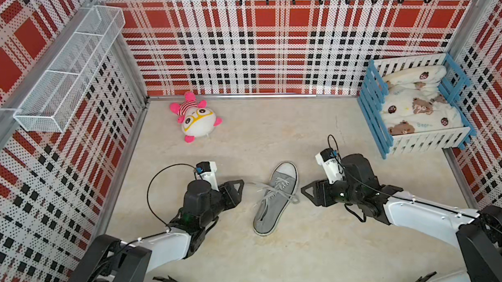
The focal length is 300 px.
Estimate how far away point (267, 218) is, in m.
0.85
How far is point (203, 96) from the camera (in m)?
1.29
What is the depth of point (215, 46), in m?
1.12
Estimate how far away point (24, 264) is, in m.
0.68
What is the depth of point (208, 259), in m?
0.84
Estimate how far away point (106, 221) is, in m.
0.92
